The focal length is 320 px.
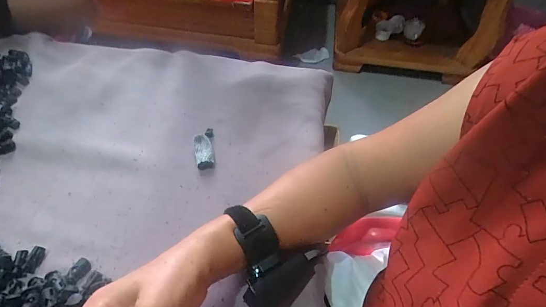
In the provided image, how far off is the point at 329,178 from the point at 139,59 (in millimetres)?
445

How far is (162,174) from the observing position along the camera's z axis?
43.0 centimetres

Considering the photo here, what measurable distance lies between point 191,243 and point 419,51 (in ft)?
4.872

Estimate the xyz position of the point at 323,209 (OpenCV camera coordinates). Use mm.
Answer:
(53, 59, 339)

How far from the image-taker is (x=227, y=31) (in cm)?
135.1

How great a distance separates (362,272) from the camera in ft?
1.395

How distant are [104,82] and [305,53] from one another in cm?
105.7

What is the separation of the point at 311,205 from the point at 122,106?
0.355 meters

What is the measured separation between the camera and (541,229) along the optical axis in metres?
0.187

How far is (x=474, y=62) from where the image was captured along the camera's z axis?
1.242 m

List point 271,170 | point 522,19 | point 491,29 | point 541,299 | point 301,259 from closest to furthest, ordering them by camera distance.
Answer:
point 541,299 → point 301,259 → point 271,170 → point 491,29 → point 522,19

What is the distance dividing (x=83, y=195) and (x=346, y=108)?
1273 millimetres

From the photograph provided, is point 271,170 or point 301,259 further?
point 271,170

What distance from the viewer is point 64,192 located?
0.406 meters

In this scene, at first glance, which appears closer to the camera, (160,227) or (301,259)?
(301,259)

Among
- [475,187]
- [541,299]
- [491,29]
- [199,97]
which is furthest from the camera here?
[491,29]

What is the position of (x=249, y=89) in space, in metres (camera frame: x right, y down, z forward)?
(-0.038, -0.104, 0.512)

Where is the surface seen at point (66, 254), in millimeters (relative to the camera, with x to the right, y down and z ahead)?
(-233, 113, 355)

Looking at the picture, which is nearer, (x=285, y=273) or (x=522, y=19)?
(x=285, y=273)

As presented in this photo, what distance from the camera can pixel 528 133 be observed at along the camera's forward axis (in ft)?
0.650

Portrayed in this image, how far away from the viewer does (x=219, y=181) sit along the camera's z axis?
0.427 m

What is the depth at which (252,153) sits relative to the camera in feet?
1.509

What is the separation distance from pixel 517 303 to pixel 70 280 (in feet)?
1.258
